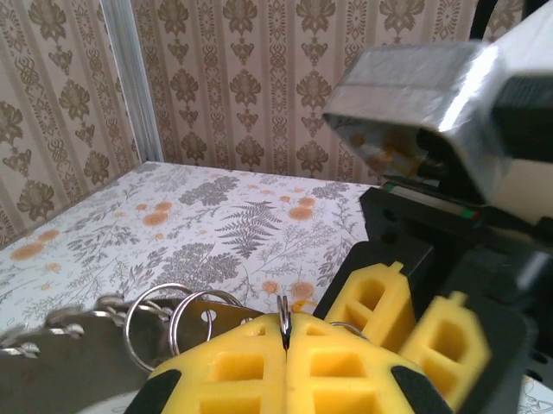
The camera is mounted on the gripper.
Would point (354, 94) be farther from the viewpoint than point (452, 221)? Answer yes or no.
no

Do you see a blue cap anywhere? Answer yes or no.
no

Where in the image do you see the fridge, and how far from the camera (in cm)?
fridge not found

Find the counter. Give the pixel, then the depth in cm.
(173, 224), 53.5cm

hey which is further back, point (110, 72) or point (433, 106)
point (110, 72)

